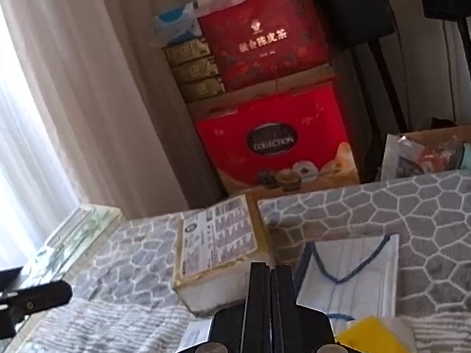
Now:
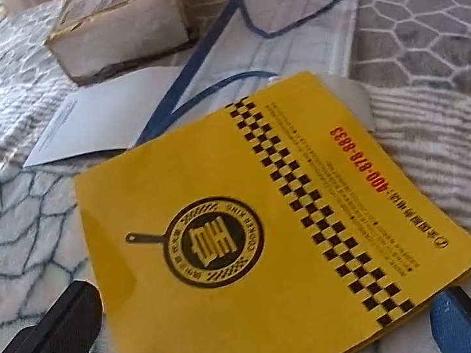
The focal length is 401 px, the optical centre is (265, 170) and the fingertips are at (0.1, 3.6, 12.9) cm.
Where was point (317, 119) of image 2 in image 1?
[380, 351]
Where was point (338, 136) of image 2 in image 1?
out of view
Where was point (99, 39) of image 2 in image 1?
[215, 287]
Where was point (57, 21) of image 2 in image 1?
[175, 265]
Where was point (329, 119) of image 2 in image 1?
[387, 350]
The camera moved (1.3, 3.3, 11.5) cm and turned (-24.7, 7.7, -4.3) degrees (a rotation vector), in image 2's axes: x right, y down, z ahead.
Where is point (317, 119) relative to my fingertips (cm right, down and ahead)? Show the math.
In image 1: (380, 351)
Lens distortion: too large to triangulate
Depth ≈ 16.9 cm
Right of the camera = (x - centre x) × depth / focal length = (317 - 265) × 16.9 / 401 = 2.2 cm
Down from the camera = (y - centre y) × depth / focal length = (119 - 170) × 16.9 / 401 = -2.1 cm
Offset = (right, down, depth) - fingertips = (2.2, -2.1, 16.9) - (0.1, 3.6, 12.9) = (2.1, -5.7, 4.0) cm
Between the fingers? no
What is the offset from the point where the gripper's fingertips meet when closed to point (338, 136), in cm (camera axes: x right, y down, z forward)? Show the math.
In image 1: out of view, so can't triangulate
Depth ≈ 16.2 cm
Right of the camera = (x - centre x) × depth / focal length = (338 - 265) × 16.2 / 401 = 2.9 cm
Down from the camera = (y - centre y) × depth / focal length = (136 - 170) × 16.2 / 401 = -1.4 cm
Offset = (right, down, depth) - fingertips = (2.9, -1.4, 16.2) - (0.1, 3.6, 12.9) = (2.8, -5.0, 3.3) cm
Between the fingers? no
